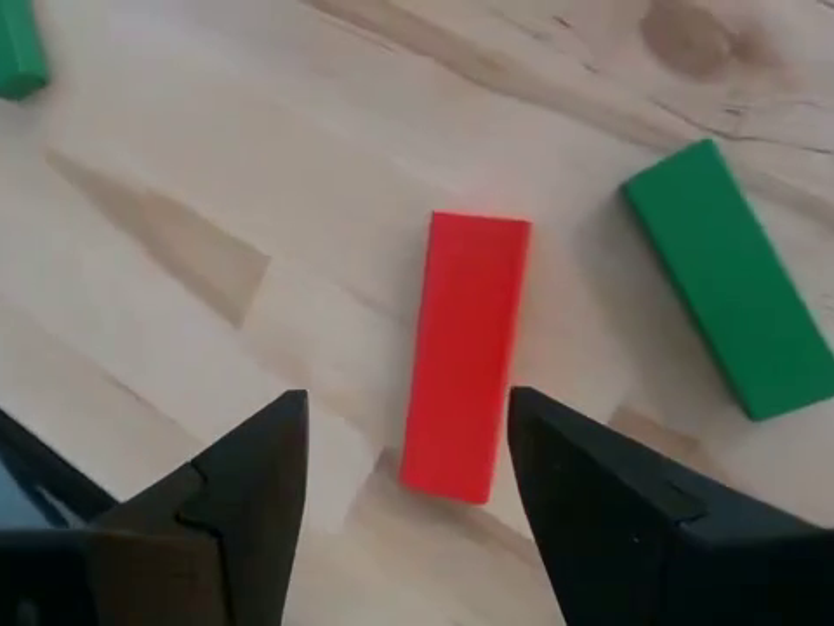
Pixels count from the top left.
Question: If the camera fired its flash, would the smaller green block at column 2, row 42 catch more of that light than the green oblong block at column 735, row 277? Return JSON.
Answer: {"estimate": "no"}

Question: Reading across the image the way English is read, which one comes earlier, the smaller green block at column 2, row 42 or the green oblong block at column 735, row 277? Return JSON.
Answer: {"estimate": "the smaller green block"}

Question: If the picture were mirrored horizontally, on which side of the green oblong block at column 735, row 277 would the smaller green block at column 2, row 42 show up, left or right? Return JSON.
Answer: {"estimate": "right"}

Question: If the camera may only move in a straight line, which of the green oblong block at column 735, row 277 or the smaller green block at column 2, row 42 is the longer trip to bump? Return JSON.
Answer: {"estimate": "the smaller green block"}

